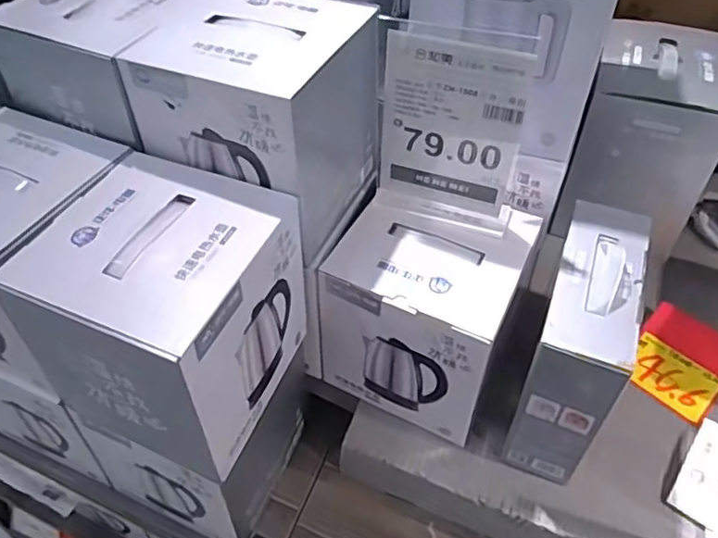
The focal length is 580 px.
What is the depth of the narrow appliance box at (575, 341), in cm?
62.4
